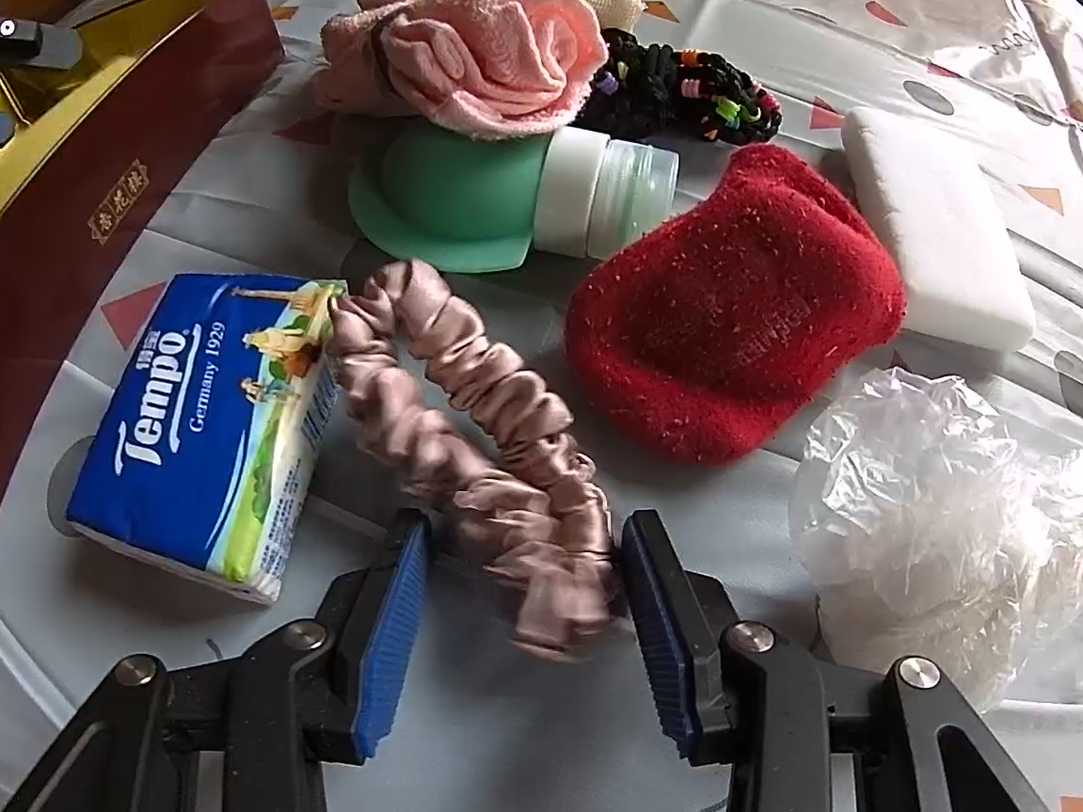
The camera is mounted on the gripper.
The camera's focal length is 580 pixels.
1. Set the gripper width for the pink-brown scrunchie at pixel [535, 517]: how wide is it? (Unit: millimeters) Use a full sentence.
To fit around the pink-brown scrunchie at pixel [535, 517], the fingers should spread 33 millimeters.
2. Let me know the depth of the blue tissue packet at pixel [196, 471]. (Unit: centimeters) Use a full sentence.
From the lens, the blue tissue packet at pixel [196, 471] is about 10.4 centimeters away.
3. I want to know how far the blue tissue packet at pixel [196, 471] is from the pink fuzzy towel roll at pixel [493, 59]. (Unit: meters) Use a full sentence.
The pink fuzzy towel roll at pixel [493, 59] lies at a distance from the blue tissue packet at pixel [196, 471] of about 0.113 meters.
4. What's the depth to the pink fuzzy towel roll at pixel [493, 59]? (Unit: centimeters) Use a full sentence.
The estimated depth of the pink fuzzy towel roll at pixel [493, 59] from the camera is 12.1 centimeters.
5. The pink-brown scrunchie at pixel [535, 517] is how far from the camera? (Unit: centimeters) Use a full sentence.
Seen from the camera, the pink-brown scrunchie at pixel [535, 517] lies at a depth of 10.7 centimeters.
